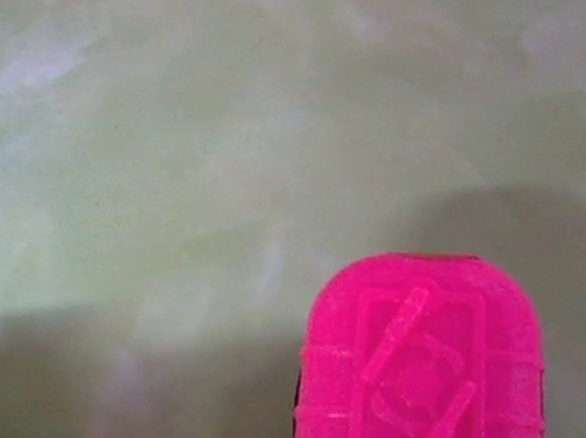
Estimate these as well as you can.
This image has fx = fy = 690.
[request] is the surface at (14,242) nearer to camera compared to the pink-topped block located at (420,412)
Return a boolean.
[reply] False
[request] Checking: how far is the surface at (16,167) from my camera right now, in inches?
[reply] Roughly 4.6in
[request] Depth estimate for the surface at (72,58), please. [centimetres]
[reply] Roughly 12.0cm
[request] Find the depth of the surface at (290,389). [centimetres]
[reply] Roughly 10.0cm
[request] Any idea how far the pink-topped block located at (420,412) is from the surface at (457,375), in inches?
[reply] Roughly 0.2in
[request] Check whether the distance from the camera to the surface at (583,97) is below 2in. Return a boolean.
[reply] False
